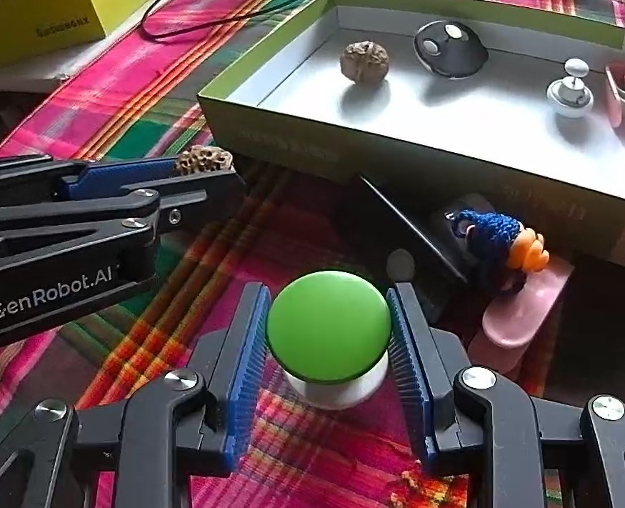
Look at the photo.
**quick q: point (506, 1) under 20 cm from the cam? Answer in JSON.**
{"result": false}

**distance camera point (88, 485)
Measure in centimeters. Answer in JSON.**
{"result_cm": 7.0}

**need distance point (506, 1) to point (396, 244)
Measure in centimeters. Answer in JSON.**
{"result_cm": 27.0}

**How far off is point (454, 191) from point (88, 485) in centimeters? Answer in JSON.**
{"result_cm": 15.3}

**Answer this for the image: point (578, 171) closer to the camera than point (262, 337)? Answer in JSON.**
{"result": false}

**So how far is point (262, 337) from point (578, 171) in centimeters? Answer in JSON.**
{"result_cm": 16.2}

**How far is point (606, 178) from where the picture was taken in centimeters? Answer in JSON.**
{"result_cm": 16.9}

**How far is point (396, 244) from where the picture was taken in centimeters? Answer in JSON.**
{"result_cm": 14.9}

